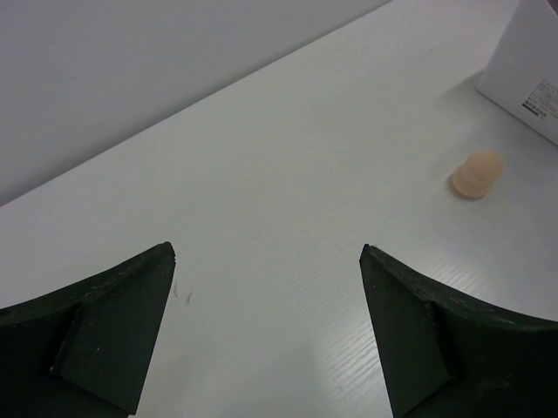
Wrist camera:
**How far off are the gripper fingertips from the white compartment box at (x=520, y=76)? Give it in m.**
Something like 0.406 m.

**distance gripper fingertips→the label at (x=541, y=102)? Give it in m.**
Close to 0.406 m.

